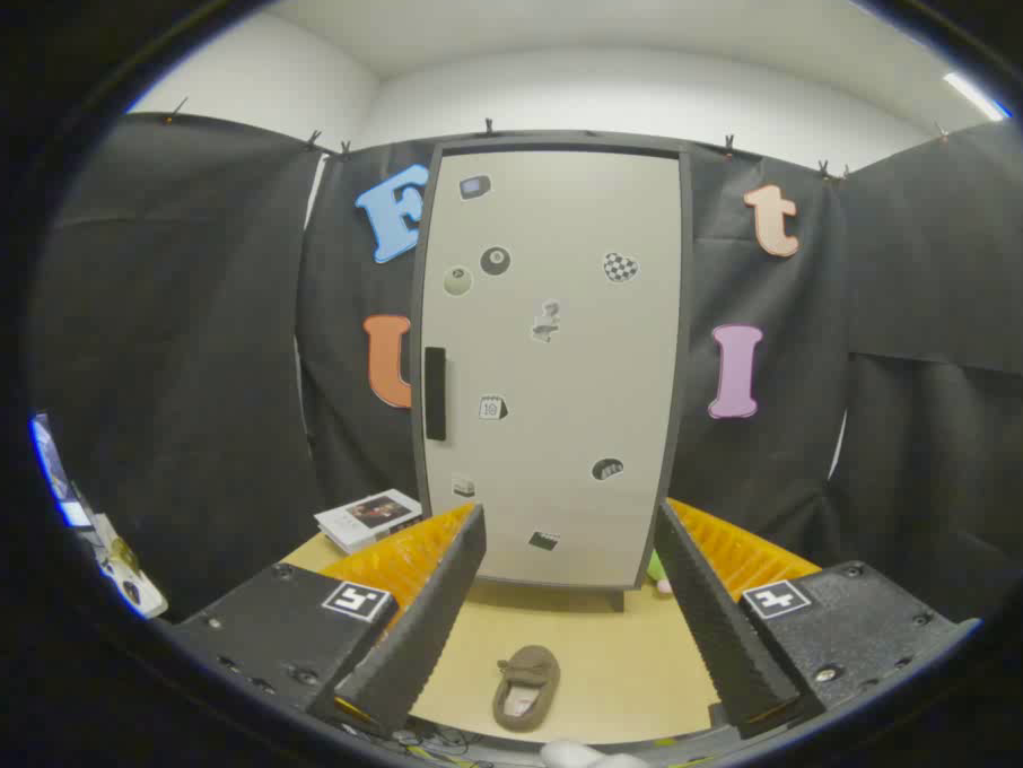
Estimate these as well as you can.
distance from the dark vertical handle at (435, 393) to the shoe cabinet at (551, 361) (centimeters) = 17.7
